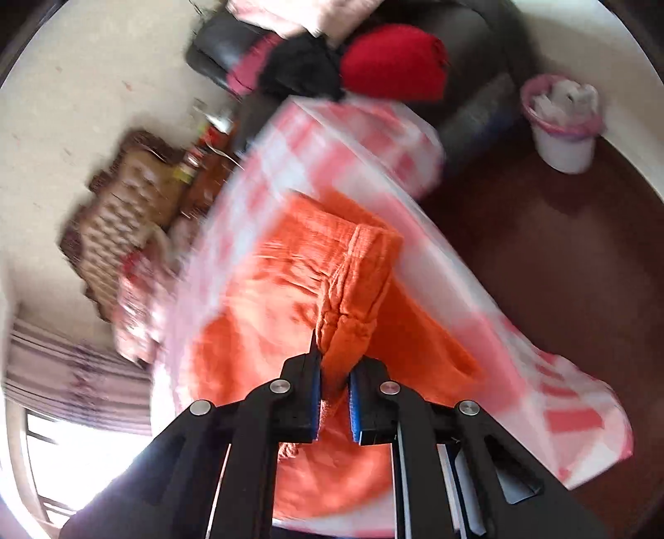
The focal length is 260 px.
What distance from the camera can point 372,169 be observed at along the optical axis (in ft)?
0.662

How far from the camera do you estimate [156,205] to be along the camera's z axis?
1361 mm

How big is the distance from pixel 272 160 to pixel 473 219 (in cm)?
62.8

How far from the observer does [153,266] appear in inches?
49.24

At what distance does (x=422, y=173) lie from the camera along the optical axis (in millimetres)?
516

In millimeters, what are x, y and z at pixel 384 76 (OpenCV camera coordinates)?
(95, -381, 374)

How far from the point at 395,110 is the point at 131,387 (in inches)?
137.50

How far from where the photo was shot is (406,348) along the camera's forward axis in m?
0.131

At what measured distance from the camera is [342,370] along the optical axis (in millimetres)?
94

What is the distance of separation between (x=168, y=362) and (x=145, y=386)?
105.00 inches

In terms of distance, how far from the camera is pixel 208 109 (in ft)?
3.615

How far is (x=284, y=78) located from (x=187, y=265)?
556mm

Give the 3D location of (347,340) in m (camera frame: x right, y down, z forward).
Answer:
(0.005, 0.025, 0.099)

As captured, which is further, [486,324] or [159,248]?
[159,248]

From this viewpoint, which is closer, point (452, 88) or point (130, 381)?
point (452, 88)

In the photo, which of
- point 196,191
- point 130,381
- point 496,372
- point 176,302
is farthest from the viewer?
point 130,381

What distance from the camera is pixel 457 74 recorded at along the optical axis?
39.8cm

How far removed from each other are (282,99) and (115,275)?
2.146 meters

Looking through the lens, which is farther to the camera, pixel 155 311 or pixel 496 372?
pixel 155 311

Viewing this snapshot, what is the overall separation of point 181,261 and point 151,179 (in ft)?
1.881

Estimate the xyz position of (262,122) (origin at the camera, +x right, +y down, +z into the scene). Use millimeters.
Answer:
(-183, -389, 552)

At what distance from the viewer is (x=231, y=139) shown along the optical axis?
3.049ft

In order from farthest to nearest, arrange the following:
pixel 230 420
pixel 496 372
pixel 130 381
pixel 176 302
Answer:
pixel 130 381, pixel 176 302, pixel 496 372, pixel 230 420
